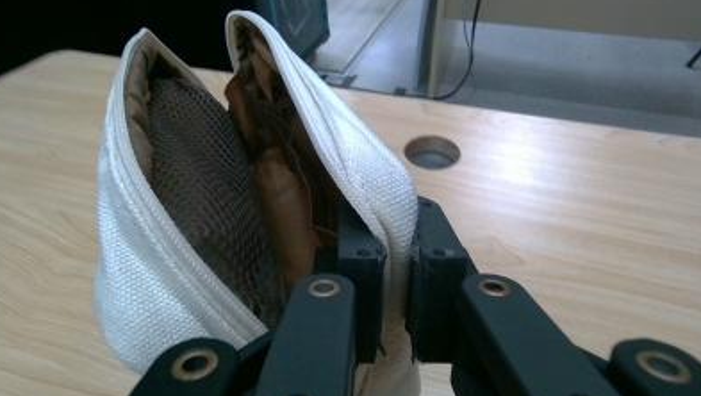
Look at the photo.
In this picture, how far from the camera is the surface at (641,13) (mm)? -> Close to 1176 mm.
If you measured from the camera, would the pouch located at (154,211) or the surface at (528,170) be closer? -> The pouch located at (154,211) is in front.
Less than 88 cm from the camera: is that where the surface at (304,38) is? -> no
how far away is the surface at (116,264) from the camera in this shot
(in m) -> The depth is 0.09 m.
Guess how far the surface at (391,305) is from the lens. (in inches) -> About 4 in.
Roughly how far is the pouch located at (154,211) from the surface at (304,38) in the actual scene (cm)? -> They're about 180 cm apart.
